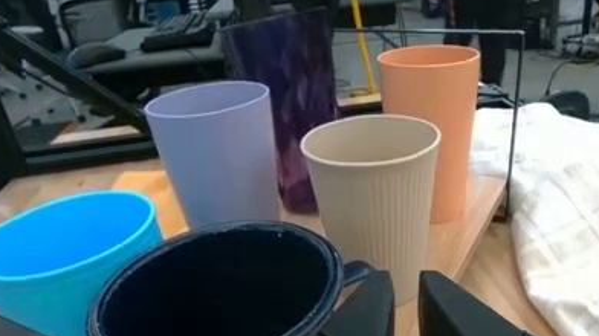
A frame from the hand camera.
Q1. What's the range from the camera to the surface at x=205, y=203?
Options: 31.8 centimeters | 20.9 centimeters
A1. 31.8 centimeters

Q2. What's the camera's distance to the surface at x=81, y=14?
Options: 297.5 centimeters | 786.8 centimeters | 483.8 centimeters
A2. 297.5 centimeters

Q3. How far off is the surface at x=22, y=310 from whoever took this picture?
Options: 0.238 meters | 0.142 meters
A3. 0.238 meters

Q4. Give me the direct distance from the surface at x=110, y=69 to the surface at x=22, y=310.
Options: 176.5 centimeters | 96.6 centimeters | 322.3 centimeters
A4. 96.6 centimeters

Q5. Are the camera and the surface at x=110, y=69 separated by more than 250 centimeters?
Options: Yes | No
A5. No

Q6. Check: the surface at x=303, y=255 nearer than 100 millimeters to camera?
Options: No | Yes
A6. No

